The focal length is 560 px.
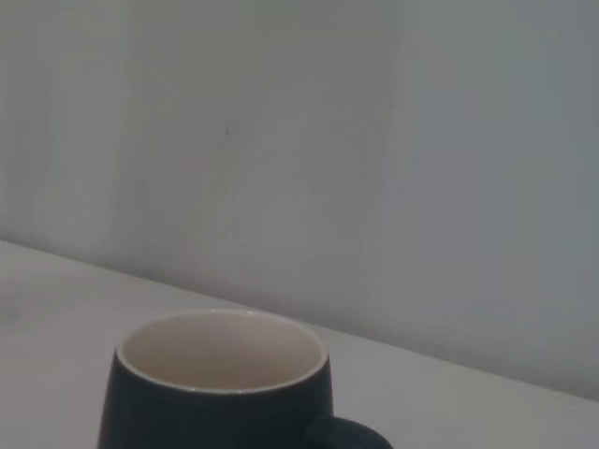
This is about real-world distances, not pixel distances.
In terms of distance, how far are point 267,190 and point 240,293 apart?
10.6cm

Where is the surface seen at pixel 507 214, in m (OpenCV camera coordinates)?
(0.152, -0.008, 0.430)

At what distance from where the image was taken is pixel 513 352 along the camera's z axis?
0.45m

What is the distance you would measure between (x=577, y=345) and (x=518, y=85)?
0.653 feet

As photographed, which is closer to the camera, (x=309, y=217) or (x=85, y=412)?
(x=85, y=412)

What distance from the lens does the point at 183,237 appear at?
0.55 metres

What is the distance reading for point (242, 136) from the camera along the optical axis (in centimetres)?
50.5

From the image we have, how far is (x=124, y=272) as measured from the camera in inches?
23.40

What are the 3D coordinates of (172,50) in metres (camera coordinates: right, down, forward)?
(-0.121, -0.160, 0.517)

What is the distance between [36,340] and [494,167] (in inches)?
14.47

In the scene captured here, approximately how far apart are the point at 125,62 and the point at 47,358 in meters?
0.28

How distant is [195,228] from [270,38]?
0.19 meters

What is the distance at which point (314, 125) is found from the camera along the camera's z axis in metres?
0.47

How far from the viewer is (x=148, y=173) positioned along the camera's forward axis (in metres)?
0.55

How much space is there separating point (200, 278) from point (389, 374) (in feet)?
0.71

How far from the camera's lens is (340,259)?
1.610 ft

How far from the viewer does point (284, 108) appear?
1.582 ft

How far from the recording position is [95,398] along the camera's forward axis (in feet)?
1.19

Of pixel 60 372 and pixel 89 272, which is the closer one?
pixel 60 372

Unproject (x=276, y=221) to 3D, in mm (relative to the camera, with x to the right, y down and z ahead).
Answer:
(-26, -4, 508)
